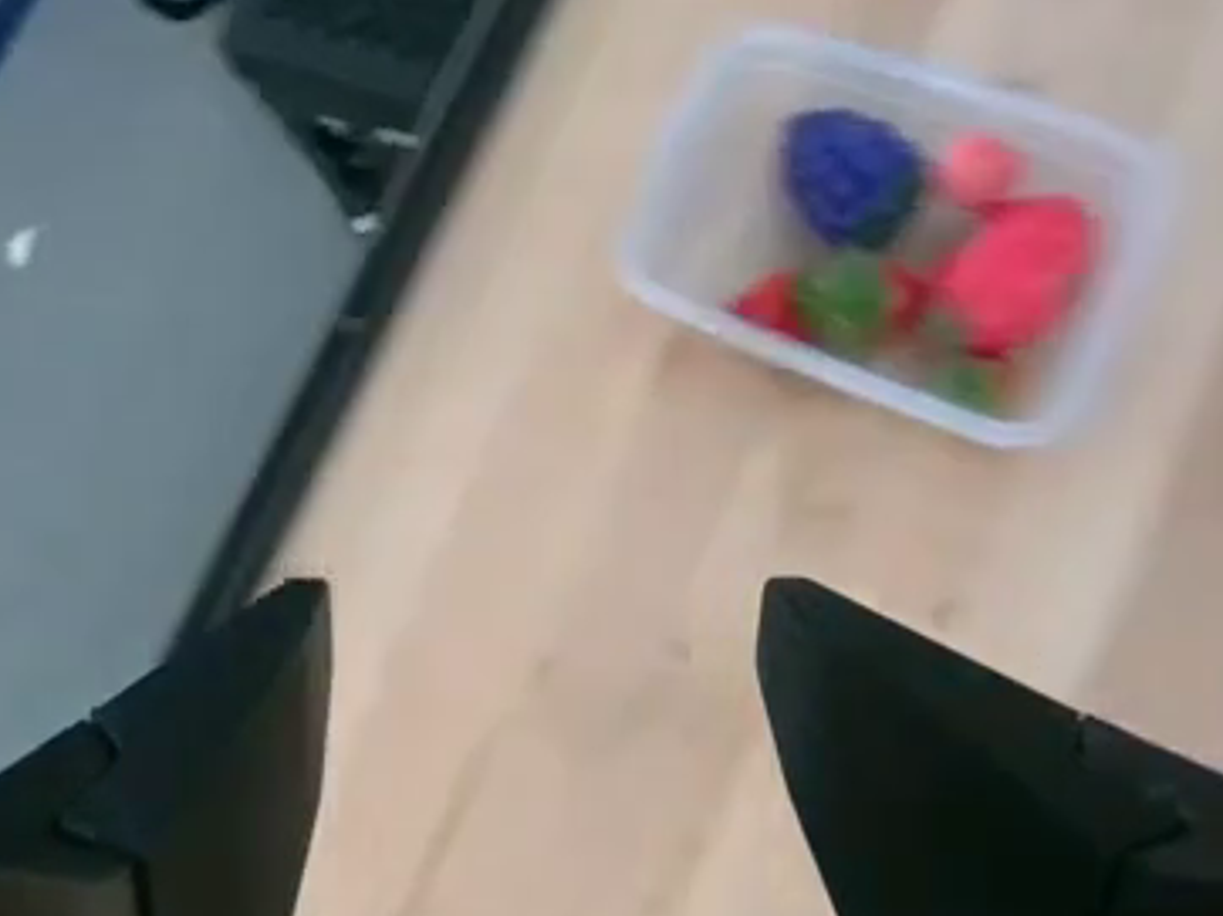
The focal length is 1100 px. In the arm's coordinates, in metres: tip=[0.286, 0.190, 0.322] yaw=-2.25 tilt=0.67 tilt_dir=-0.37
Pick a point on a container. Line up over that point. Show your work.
Container: at (721, 234)
Going straight down, the gripper lands at: (685, 730)
Gap right in the image ≈ 0.027 m
Gap up in the image ≈ 0.199 m
Image right, in the arm's axes = (cos(yaw), sin(yaw)) = (cos(-2.25), sin(-2.25)) = (-0.628, -0.778)
Image up, in the arm's axes = (-sin(yaw), cos(yaw)) = (0.778, -0.628)
Move = gap right × image right + gap up × image up = 0.027 × (-0.628, -0.778) + 0.199 × (0.778, -0.628) = (0.138, -0.146) m
Target = tip + move = (0.286, 0.190) + (0.138, -0.146) = (0.424, 0.044) m
Length of the move = √(0.138² + (-0.146)²) = 0.201 m
Lined up already (within 0.02 m)? 0.201 ≥ 0.02, so no
